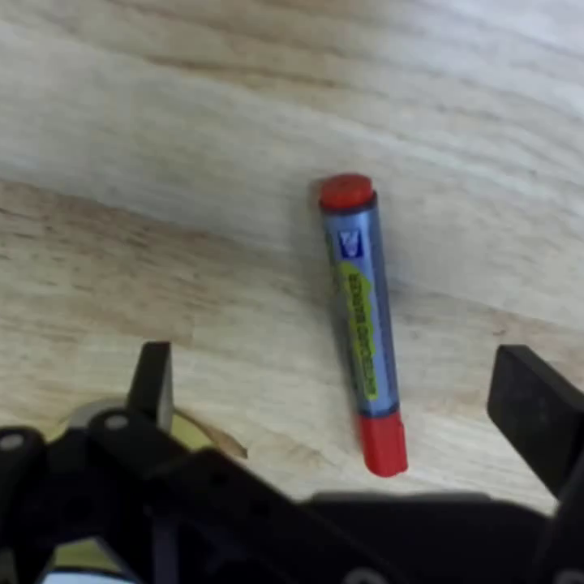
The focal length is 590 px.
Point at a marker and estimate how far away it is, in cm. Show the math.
Position in the image: (348, 201)
Edge pixels: (344, 329), (390, 321)
Apparent size = √((390 − 344)² + (329 − 321)²) = 47 px
True size ≈ 1.7 cm
Distance from the camera = focal length × true size / apparent size = 590 × 1.7 / 47 = 21.3 cm
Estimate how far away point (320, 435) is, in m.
0.266
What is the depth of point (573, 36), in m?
0.181
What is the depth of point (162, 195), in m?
0.214
